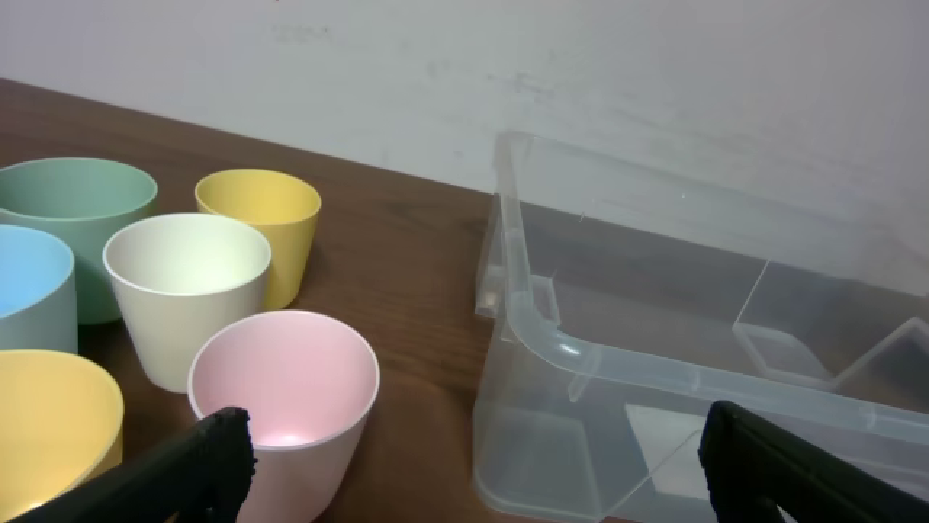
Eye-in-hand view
To reach the blue bowl at <37, 259>, the hand has to go left.
Along the camera's viewing axis, the blue bowl at <37, 259> is 23.1 cm out.
Compared with the jaws, the pink cup at <285, 365> is off to the left.
The camera is separated from the pink cup at <285, 365> by 23.8 cm.
